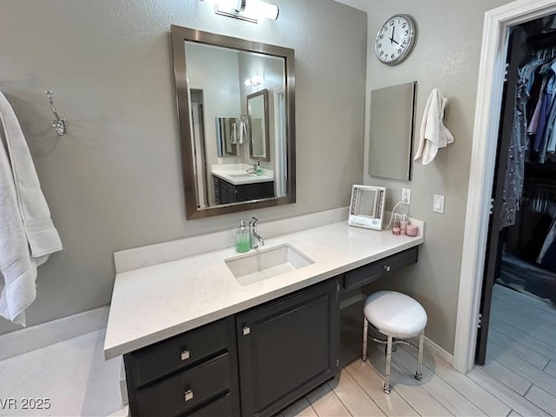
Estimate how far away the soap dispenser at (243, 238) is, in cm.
169.1
